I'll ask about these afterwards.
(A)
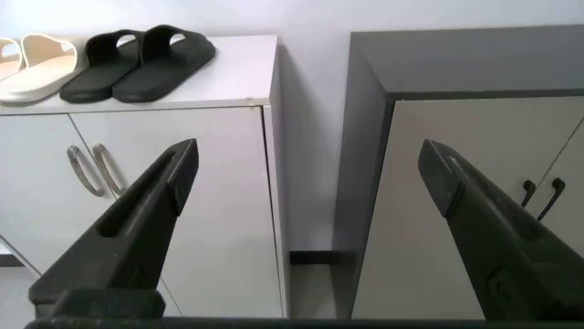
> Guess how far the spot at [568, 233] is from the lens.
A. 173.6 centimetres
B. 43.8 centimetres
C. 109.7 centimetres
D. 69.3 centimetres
D
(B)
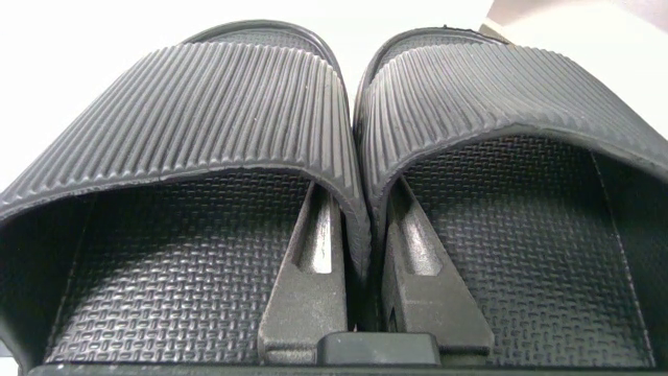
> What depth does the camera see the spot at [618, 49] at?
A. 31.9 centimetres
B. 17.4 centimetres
A
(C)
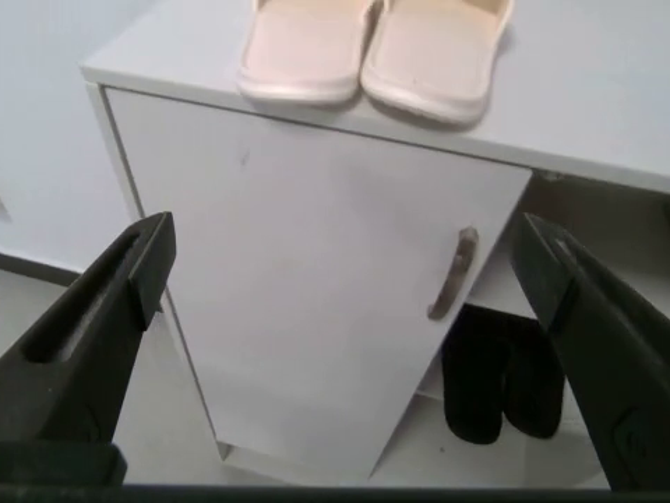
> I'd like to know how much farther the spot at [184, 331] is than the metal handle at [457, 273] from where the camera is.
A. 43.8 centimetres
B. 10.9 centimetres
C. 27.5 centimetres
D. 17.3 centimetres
D
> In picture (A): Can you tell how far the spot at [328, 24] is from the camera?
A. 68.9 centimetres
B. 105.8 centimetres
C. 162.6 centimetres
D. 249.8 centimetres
A
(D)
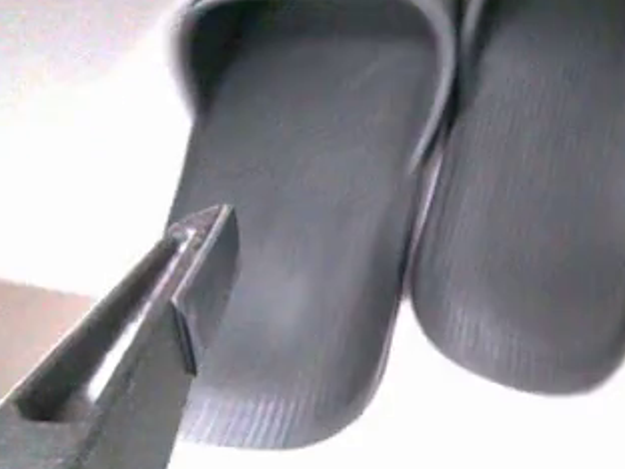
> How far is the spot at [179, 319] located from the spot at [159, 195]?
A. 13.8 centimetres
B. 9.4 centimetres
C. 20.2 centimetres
A
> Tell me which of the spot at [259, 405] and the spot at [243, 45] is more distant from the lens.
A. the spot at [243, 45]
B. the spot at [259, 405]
A
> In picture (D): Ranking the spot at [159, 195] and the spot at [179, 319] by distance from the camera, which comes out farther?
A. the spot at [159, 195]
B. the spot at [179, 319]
A
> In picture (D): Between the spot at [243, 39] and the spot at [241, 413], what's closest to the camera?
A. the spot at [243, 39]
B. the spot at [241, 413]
B
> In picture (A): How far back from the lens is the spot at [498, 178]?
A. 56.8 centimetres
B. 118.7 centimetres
A
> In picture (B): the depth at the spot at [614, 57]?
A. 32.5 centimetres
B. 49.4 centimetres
A
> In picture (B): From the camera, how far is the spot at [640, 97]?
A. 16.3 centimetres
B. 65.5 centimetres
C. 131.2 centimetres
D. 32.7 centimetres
D
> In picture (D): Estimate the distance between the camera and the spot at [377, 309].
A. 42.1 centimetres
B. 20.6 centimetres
B
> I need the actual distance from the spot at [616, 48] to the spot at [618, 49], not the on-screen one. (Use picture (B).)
0.2 centimetres
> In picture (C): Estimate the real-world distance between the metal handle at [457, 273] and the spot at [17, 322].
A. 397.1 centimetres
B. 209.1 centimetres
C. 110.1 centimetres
C
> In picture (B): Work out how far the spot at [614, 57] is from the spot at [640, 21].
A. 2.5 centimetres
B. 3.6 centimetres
B
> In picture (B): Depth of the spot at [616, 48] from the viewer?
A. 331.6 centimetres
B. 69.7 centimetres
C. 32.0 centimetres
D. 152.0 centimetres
C
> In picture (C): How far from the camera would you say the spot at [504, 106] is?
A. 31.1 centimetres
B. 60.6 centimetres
A
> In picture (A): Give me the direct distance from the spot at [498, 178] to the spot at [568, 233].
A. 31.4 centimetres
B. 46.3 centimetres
A
